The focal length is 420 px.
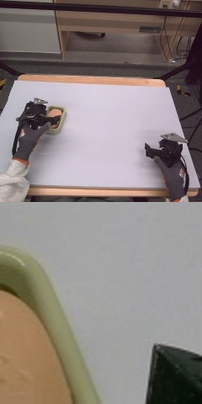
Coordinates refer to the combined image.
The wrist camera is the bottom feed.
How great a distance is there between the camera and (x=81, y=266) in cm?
21.4

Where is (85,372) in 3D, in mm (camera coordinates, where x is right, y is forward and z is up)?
(-5, 145, -24)

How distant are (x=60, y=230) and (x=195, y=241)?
72mm

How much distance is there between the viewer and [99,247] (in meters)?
0.224

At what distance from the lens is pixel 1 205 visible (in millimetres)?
221

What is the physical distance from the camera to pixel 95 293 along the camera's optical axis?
0.678ft

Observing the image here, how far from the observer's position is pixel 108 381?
182 mm

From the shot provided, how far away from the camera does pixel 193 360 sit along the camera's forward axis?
96 millimetres

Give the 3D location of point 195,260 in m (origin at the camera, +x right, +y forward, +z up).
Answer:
(0.045, 0.238, 0.021)

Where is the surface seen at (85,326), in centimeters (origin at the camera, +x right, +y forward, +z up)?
(-0.7, 19.4, -1.0)

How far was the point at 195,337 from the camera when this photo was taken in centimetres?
20.9

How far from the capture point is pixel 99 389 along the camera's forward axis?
0.178 metres

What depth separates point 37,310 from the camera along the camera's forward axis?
15.8cm

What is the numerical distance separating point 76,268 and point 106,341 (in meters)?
0.042

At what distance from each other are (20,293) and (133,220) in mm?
98

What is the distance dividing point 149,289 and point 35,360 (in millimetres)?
103
